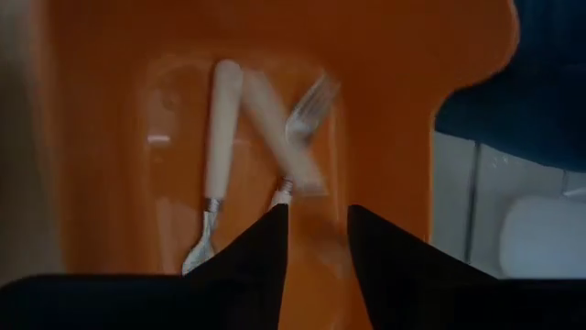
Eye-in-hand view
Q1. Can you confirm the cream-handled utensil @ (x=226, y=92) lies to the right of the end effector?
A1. Nope

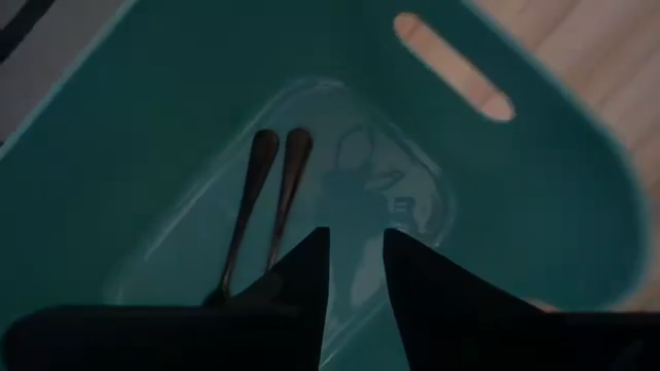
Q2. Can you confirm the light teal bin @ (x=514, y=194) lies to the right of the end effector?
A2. Yep

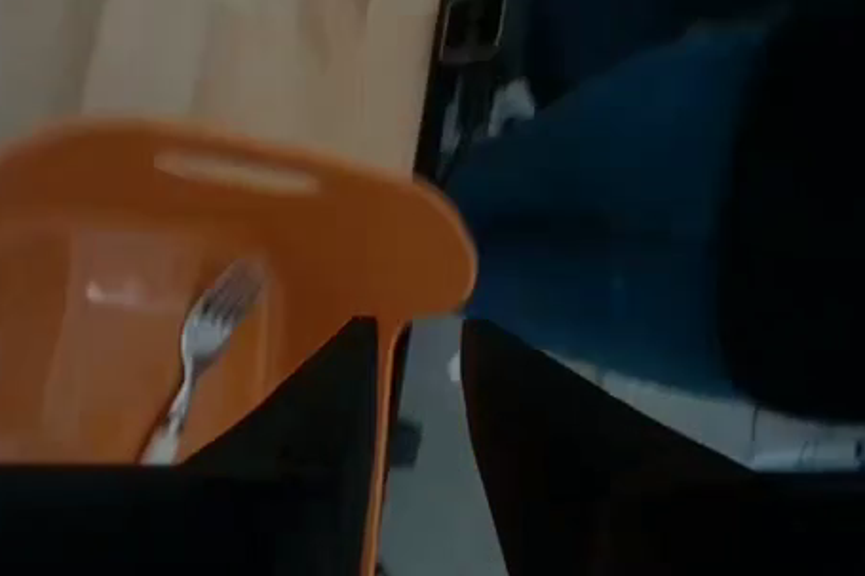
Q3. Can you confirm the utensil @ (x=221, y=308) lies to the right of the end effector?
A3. Nope

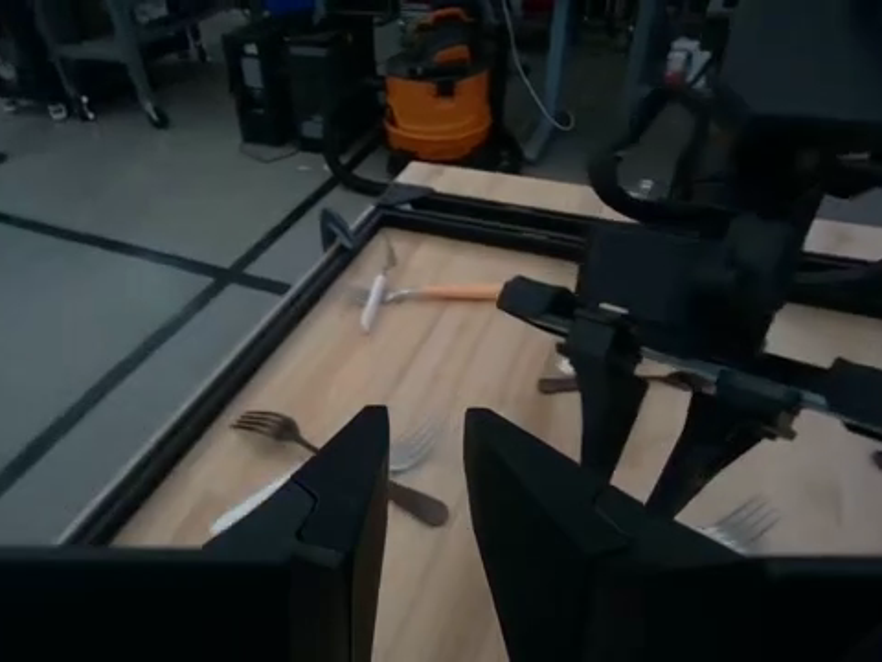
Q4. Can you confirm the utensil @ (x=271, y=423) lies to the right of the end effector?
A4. Nope

